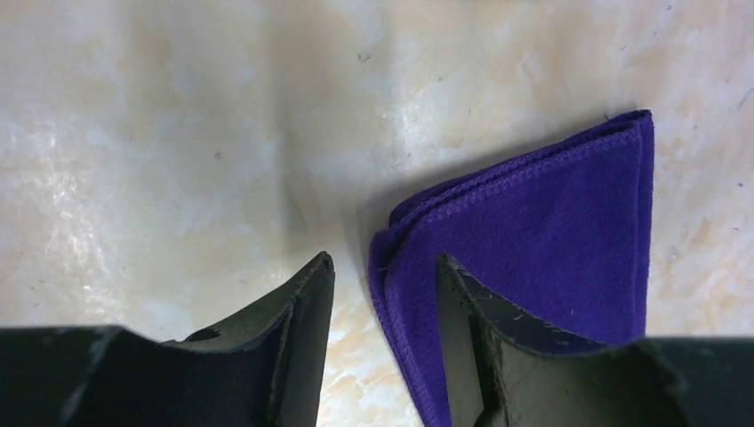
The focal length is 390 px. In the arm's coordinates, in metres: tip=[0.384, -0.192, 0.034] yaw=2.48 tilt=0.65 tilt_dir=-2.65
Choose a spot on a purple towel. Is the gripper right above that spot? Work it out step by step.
Purple towel: pixel (541, 220)
Where the gripper would land: (375, 253)
Gap right in the image ≈ 0.082 m
Gap up in the image ≈ 0.007 m
Image right, in the arm's axes = (cos(yaw), sin(yaw)) = (cos(2.48), sin(2.48)) = (-0.789, 0.614)
Image up, in the arm's axes = (-sin(yaw), cos(yaw)) = (-0.614, -0.789)
Move = gap right × image right + gap up × image up = 0.082 × (-0.789, 0.614) + 0.007 × (-0.614, -0.789) = (-0.069, 0.045) m
Goal = tip + move = (0.384, -0.192) + (-0.069, 0.045) = (0.315, -0.147) m
Distance to move = √((-0.069)² + 0.045²) = 0.082 m
Lined up (within 0.02 m)? 0.082 ≥ 0.02, so no
